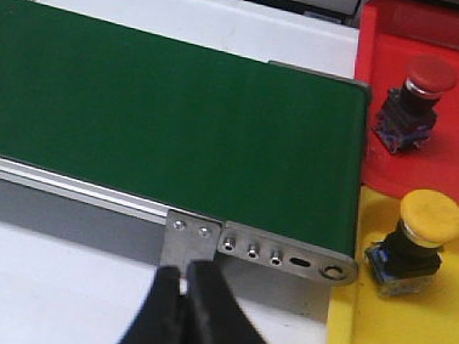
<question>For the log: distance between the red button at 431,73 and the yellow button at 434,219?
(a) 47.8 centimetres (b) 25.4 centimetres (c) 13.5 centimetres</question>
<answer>(c) 13.5 centimetres</answer>
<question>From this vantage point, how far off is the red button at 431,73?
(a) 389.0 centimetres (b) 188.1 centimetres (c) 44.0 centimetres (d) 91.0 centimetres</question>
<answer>(c) 44.0 centimetres</answer>
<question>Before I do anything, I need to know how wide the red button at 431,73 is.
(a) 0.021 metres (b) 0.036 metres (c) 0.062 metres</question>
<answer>(b) 0.036 metres</answer>
